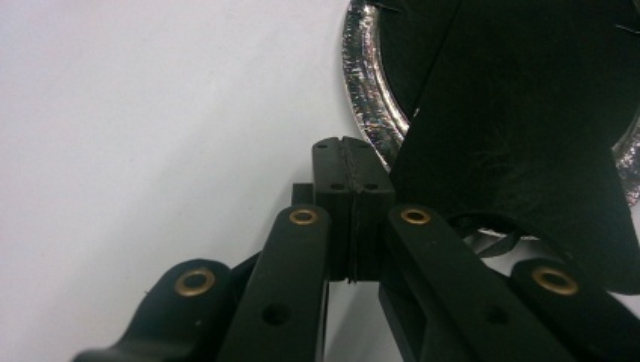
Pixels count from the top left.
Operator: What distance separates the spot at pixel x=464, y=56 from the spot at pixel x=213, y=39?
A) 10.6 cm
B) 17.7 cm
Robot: A
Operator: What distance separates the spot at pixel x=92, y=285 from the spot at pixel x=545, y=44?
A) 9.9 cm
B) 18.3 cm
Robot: B
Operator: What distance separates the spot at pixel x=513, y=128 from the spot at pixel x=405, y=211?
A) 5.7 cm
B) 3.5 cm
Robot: A
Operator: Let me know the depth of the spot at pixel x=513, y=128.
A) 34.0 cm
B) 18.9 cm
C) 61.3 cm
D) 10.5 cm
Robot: D
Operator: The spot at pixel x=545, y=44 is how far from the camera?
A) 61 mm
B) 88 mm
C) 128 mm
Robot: C
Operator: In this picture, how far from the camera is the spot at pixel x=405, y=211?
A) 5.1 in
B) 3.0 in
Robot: B
